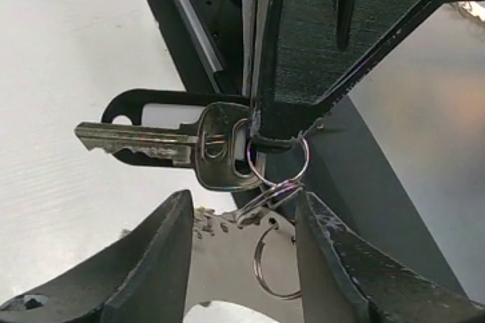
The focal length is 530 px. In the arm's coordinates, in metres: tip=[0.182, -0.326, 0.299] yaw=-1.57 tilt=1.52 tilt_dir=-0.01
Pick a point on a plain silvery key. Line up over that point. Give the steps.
Plain silvery key: at (207, 147)
Spot straight below the gripper: (231, 223)
Gap right in the image ≈ -0.013 m
Gap up in the image ≈ 0.010 m
Image right, in the arm's axes = (cos(yaw), sin(yaw)) = (cos(-1.57), sin(-1.57)) = (0.001, -1.000)
Image up, in the arm's axes = (-sin(yaw), cos(yaw)) = (1.000, 0.001)
Move = gap right · image right + gap up · image up = -0.013 · (0.001, -1.000) + 0.010 · (1.000, 0.001) = (0.010, 0.013) m
New position = tip + move = (0.182, -0.326) + (0.010, 0.013) = (0.192, -0.313) m
Length of the move = √(0.010² + 0.013²) = 0.016 m
Lined up before moving (within 0.02 m)? 0.016 < 0.02, so yes
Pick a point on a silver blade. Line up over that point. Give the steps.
Silver blade: at (156, 142)
Spot straight below the gripper: (231, 223)
Gap right in the image ≈ -0.026 m
Gap up in the image ≈ 0.012 m
Image right, in the arm's axes = (cos(yaw), sin(yaw)) = (cos(-1.57), sin(-1.57)) = (0.001, -1.000)
Image up, in the arm's axes = (-sin(yaw), cos(yaw)) = (1.000, 0.001)
Move = gap right · image right + gap up · image up = -0.026 · (0.001, -1.000) + 0.012 · (1.000, 0.001) = (0.012, 0.026) m
New position = tip + move = (0.182, -0.326) + (0.012, 0.026) = (0.194, -0.300) m
Length of the move = √(0.012² + 0.026²) = 0.029 m
Lined up before moving (within 0.02 m)? 0.029 ≥ 0.02, so no
